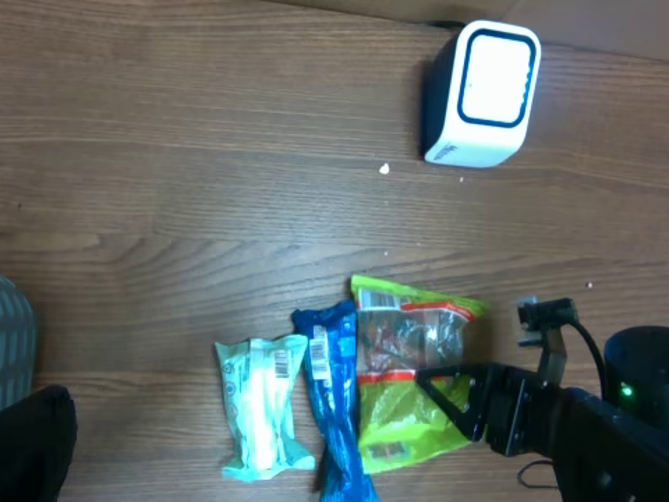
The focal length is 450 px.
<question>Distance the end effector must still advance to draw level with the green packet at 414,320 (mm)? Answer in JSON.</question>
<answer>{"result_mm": 287}</answer>
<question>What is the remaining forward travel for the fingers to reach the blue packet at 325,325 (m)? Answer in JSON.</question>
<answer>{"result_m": 0.280}</answer>
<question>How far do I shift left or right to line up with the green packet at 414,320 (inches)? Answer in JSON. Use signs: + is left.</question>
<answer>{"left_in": -4.0}</answer>
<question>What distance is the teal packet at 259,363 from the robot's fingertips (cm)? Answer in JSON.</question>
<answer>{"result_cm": 31.1}</answer>
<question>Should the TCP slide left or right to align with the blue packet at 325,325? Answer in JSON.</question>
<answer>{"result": "right"}</answer>
